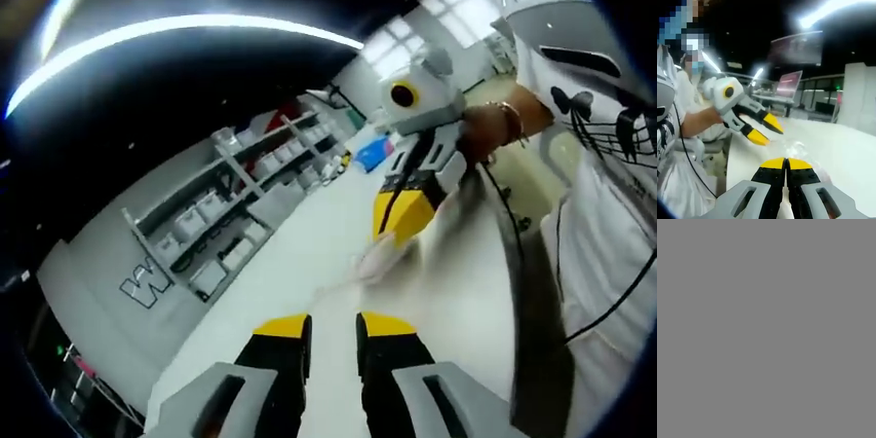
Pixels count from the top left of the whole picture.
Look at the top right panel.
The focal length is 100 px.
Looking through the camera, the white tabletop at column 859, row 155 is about 18 cm away.
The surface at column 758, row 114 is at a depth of 19 cm.
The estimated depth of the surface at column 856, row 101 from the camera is 192 cm.
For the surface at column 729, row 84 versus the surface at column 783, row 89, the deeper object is the surface at column 783, row 89.
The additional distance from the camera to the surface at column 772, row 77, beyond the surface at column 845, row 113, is 265 cm.
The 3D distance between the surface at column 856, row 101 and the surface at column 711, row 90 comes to 326 cm.
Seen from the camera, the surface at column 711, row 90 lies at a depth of 18 cm.
